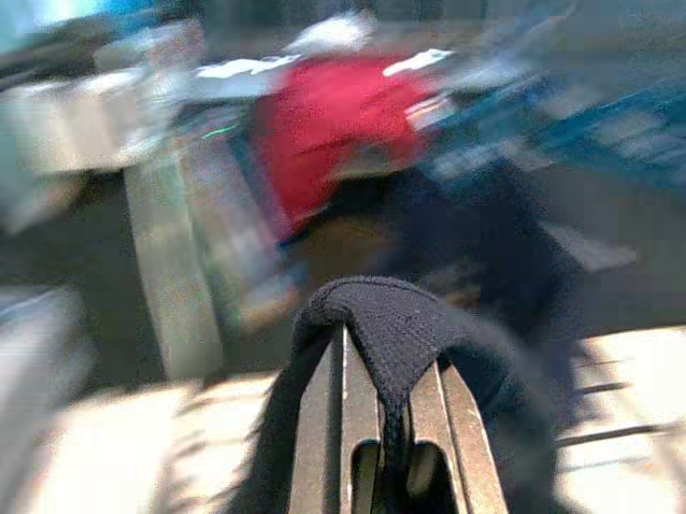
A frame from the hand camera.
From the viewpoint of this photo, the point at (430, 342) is 3 inches away.
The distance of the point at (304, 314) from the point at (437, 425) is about 2 inches.
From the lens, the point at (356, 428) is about 3 inches away.
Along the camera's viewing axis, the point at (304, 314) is 4 inches out.
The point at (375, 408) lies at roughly 3 inches from the camera.
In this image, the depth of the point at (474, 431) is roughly 3 inches.
